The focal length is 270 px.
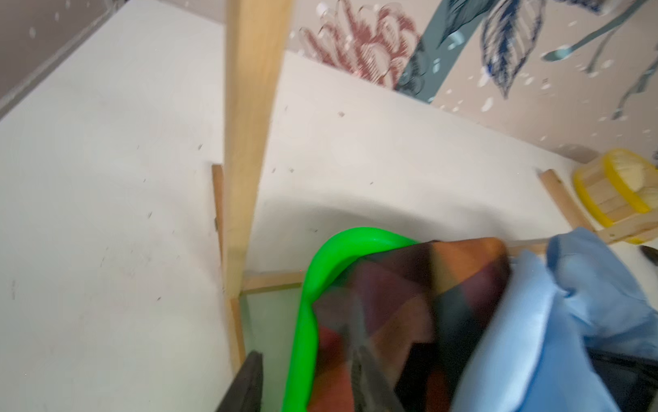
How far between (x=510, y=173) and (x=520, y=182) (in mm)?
21

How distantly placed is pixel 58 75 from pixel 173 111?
0.475ft

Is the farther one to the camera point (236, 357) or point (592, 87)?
point (592, 87)

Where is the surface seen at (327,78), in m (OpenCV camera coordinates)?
(-0.005, -0.219, 0.506)

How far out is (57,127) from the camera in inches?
11.26

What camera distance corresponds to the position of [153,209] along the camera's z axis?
281 mm

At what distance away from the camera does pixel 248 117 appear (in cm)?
8.5

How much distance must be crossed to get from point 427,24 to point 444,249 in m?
0.459

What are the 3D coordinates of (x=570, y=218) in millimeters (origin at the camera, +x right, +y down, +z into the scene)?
(428, 21, 534)

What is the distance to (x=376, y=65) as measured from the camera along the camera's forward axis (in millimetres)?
568

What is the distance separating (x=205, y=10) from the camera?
1.625ft

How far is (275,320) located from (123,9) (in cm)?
51.6

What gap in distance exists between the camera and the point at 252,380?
2.98 inches

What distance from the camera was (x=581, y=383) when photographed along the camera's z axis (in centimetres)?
16.8

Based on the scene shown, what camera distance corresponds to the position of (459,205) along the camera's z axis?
1.497 ft

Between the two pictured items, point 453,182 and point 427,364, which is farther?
point 453,182

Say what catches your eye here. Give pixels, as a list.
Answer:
- dark plaid shirt (400, 297)

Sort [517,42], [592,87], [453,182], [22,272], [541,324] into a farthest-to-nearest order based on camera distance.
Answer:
[592,87], [517,42], [453,182], [22,272], [541,324]
